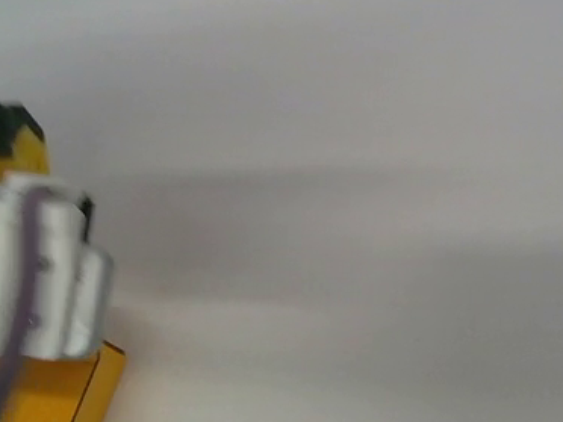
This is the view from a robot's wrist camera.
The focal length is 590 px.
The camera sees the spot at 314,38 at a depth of 17.0 in.
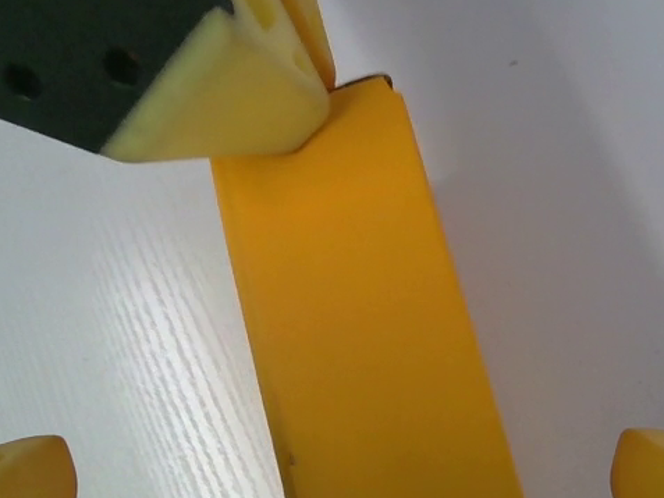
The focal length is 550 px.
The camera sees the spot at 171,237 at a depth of 8.8 in.
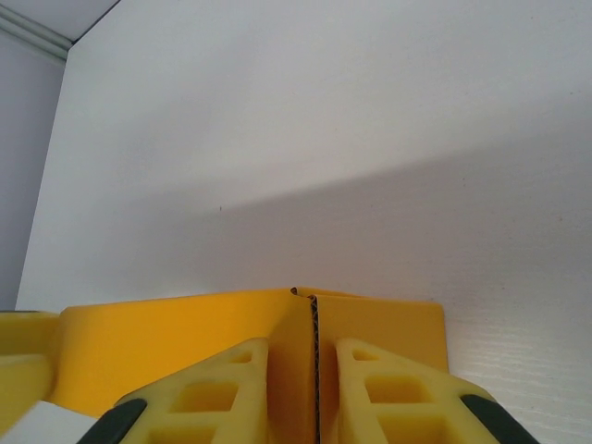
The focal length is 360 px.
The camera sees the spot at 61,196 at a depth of 19.1 in.
